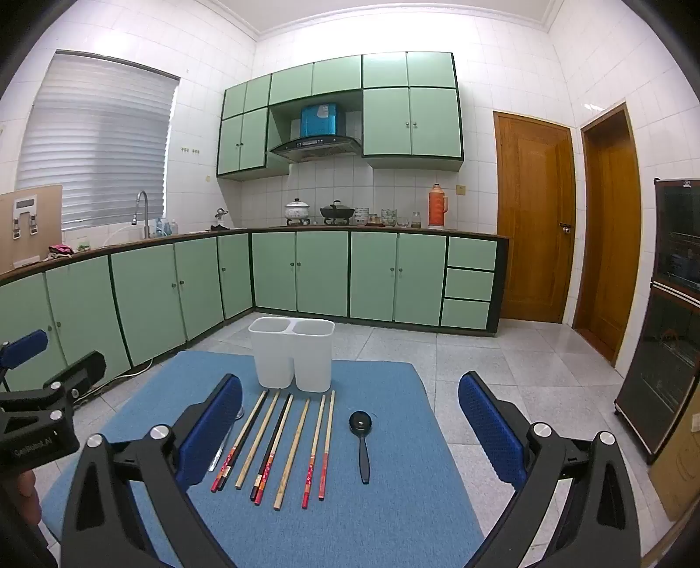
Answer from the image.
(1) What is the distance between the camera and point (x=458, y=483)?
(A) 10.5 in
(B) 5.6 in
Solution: (A) 10.5 in
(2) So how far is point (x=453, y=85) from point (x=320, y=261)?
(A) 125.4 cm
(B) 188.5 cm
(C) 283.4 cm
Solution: (B) 188.5 cm
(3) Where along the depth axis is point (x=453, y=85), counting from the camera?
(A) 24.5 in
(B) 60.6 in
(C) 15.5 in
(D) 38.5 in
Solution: (B) 60.6 in
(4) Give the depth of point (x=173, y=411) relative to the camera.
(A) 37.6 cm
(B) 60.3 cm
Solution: (A) 37.6 cm
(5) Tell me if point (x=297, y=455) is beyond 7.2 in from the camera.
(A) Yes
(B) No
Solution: (A) Yes
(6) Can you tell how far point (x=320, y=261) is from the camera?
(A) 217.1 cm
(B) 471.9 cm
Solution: (A) 217.1 cm
